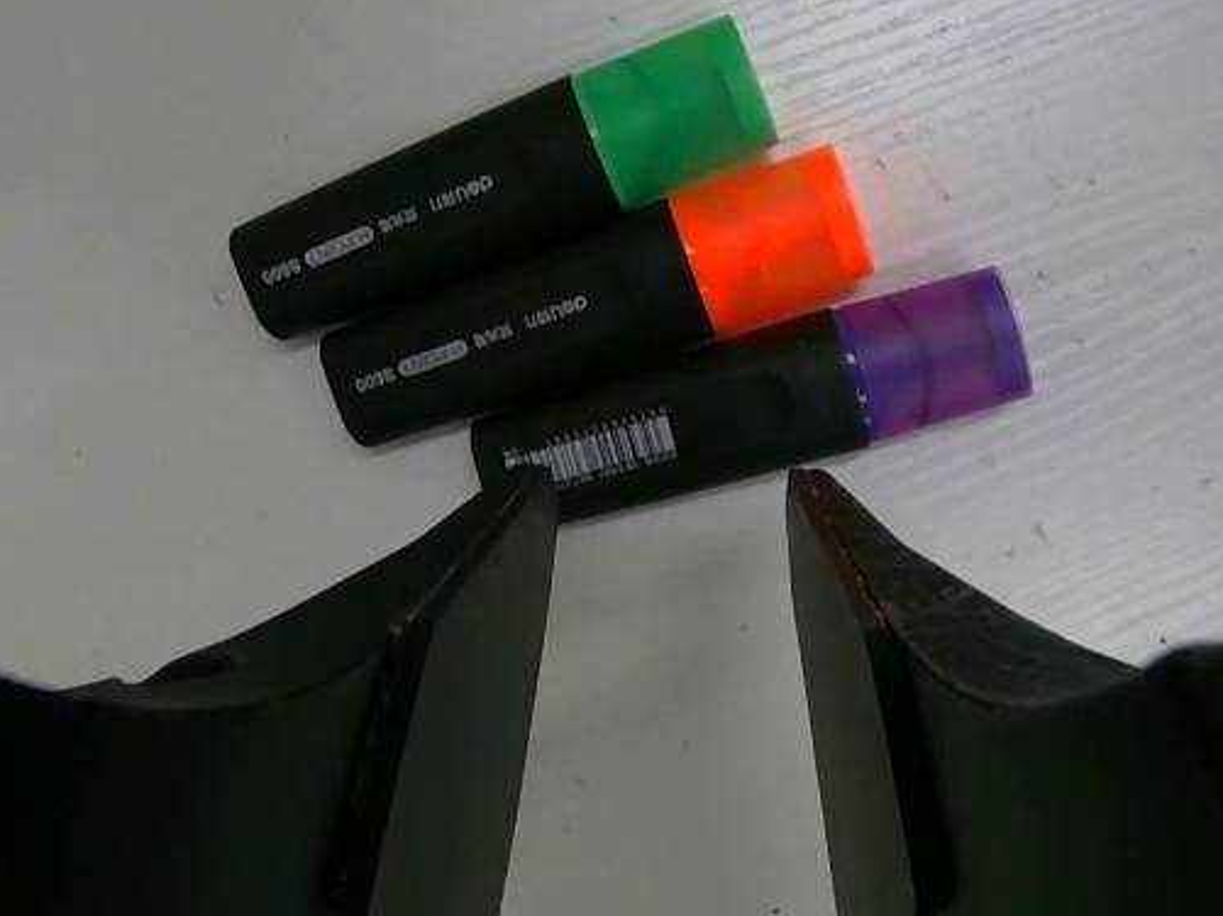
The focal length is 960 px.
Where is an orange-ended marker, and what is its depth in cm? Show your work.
Pixel: (589, 301)
Opposite edges: (327, 383), (858, 214)
Size in pixels = sqrt((858 - 327)^2 + (383 - 214)^2) = 557 px
True size ≈ 10.4 cm
Distance = focal length * true size / size in pixels = 960 * 10.4 / 557 = 17.9 cm
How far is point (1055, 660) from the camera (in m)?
0.073
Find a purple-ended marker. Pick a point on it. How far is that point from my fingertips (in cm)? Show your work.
Where the fingertips would meet: pixel (667, 487), depth ≈ 14.9 cm
Purple-ended marker: pixel (748, 399), depth ≈ 17.5 cm
Forward = object depth - fingertip depth = 17.5 - 14.9 = 2.6 cm
Right of the fingertips ≈ 1.4 cm
Down from the fingertips ≈ -1.3 cm
Straight-line distance = sqrt(forward^2 + right^2 + down^2) = sqrt(2.6^2 + 1.4^2 + (-1.3)^2) = 3.2 cm
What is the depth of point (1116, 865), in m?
0.040
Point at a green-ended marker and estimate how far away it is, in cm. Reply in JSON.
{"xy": [504, 206], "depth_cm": 17.4}
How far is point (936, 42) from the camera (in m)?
0.186
